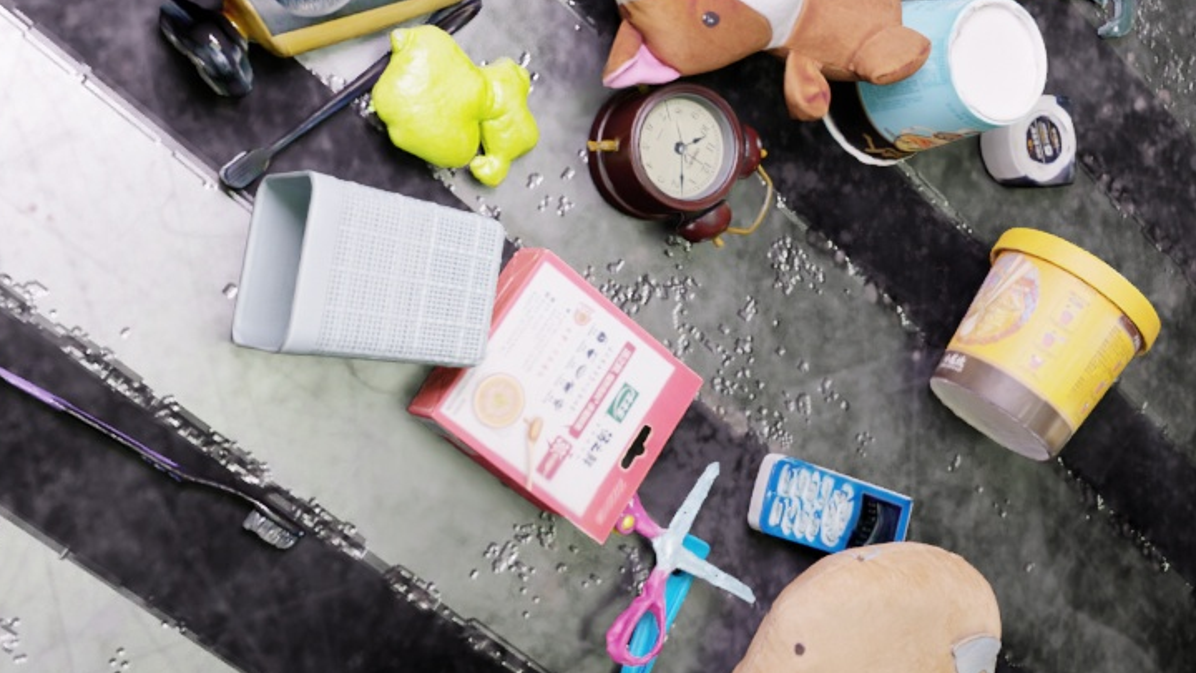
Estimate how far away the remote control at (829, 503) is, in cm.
95.9
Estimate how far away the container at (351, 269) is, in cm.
78.8
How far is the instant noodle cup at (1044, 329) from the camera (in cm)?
99.8
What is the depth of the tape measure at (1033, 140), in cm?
105.4
